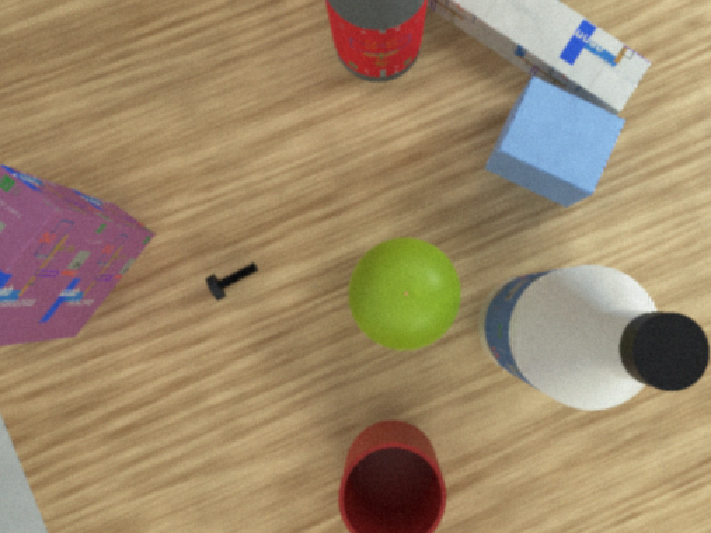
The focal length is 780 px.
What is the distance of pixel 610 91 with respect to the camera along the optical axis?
551 mm

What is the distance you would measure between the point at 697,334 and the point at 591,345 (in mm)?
63

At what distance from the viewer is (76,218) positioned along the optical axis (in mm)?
455

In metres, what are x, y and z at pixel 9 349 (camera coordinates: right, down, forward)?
(-0.250, 0.061, 0.600)

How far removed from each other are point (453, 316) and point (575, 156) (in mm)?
137

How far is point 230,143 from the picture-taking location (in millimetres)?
601

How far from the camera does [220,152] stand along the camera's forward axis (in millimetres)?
601

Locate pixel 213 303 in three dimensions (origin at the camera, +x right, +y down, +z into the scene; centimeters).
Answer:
(-10.4, 2.7, 59.6)

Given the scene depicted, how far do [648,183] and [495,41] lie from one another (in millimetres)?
161

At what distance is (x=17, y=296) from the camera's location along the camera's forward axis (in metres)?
0.459

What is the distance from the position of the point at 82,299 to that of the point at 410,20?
0.290 m

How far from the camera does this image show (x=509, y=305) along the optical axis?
45.9 centimetres

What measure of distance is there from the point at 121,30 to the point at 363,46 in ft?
0.670

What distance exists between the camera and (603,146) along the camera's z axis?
0.514 m

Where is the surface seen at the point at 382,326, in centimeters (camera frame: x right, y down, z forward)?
(1.8, 4.0, 52.5)

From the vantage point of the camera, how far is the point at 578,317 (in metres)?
0.361

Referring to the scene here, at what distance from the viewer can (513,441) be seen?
1.913ft

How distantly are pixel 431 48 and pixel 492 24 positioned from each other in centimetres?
5.9
